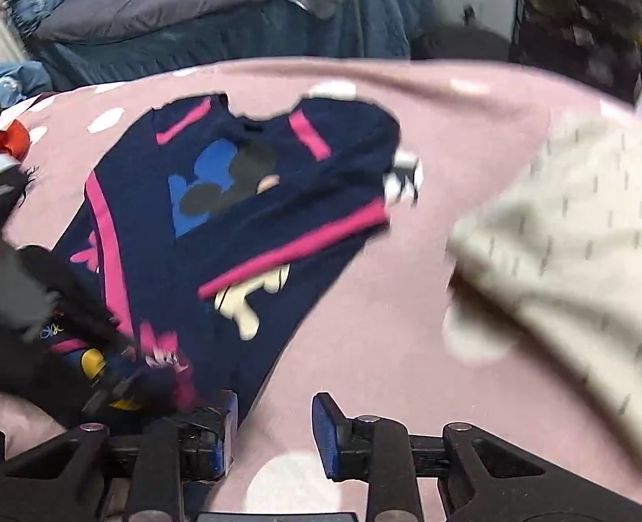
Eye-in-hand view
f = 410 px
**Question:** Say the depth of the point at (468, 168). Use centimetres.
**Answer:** Approximately 39.1 cm.

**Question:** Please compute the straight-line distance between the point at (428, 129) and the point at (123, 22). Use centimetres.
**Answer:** Somewhere around 117.6 cm.

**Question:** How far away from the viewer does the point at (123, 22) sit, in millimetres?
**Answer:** That's 1093 mm.

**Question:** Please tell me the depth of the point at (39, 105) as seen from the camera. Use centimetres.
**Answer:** Roughly 74.0 cm.

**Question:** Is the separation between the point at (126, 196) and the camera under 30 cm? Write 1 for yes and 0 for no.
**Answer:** 0

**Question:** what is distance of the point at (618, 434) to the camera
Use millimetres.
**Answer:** 216 mm.

